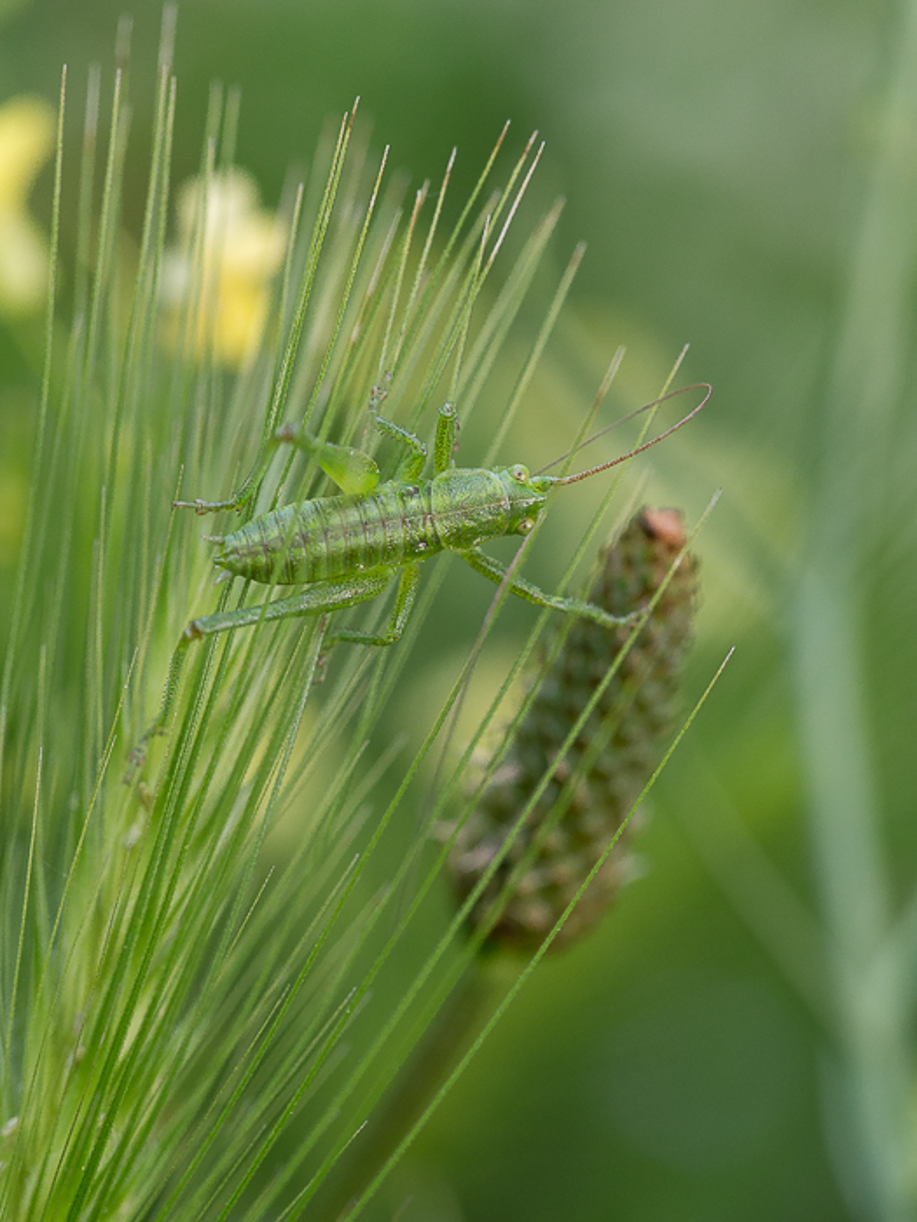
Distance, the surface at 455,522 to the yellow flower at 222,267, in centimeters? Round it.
Looks like 3 centimeters.

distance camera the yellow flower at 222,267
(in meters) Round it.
I'd estimate 0.10 meters.

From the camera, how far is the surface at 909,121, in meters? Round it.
The camera is 0.10 meters from the surface at 909,121.

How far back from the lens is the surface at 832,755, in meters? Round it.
It's 0.10 meters away.

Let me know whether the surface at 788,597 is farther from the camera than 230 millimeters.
Nope

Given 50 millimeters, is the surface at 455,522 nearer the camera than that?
Nope

